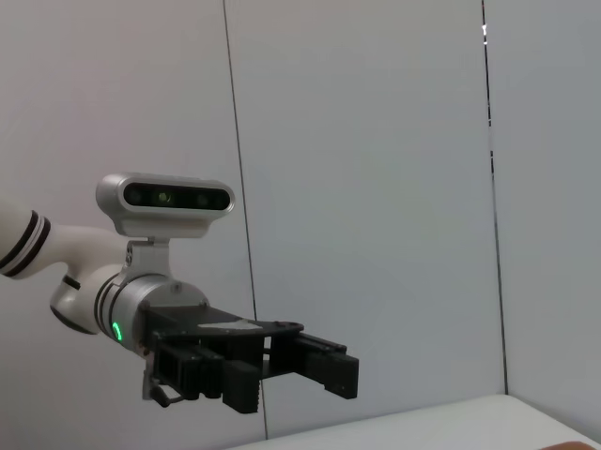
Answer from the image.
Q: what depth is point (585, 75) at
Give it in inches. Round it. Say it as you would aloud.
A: thirty-one inches
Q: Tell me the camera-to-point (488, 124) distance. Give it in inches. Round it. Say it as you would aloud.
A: forty inches
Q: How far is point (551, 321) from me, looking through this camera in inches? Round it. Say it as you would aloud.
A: thirty-six inches
